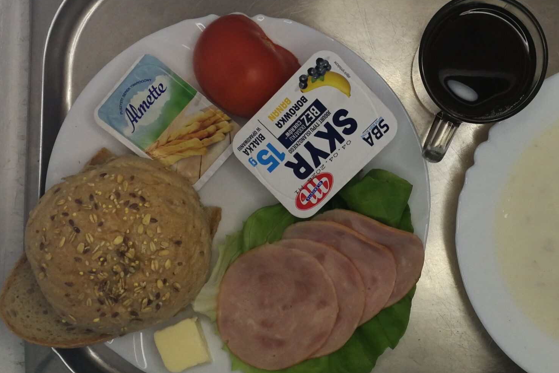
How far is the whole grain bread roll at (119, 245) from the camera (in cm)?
46.1
